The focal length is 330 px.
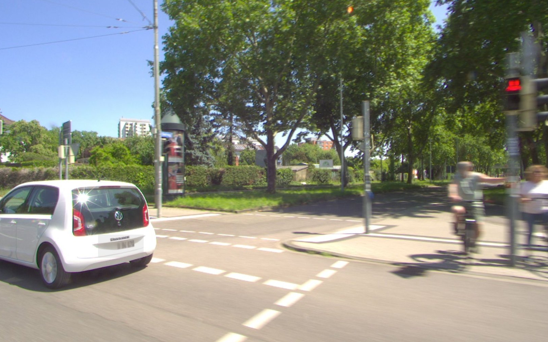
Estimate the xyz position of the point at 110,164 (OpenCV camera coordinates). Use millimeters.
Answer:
(-17401, -678, 34824)

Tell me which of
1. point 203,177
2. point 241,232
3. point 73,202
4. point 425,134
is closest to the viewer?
point 73,202

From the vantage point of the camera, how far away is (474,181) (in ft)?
21.3

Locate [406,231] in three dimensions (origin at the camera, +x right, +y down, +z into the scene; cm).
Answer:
(387, 170, 994)

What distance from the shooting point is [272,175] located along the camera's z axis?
83.5 feet

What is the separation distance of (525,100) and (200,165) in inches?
1480

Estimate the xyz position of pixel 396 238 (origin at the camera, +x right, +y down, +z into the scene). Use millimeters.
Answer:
(3137, 1674, 8720)

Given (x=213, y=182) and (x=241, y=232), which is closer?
(x=241, y=232)

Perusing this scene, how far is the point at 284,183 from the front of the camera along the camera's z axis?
53.0 meters

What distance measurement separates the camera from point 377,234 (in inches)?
368

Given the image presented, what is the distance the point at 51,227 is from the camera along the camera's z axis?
14.5ft

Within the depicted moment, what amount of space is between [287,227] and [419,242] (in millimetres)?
3995

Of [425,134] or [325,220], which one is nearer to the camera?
[325,220]

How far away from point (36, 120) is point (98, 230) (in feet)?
283

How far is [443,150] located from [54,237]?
7439 cm

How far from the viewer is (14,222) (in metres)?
4.99

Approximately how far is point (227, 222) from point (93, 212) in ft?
25.5

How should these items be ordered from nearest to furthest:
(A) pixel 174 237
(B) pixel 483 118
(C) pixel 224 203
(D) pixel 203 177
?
(A) pixel 174 237
(C) pixel 224 203
(D) pixel 203 177
(B) pixel 483 118

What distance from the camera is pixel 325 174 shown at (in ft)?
204

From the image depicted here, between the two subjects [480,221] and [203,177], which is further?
[203,177]

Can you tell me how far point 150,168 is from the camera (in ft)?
115

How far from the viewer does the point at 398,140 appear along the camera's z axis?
62.4m

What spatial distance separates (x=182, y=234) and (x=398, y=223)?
7.22 m
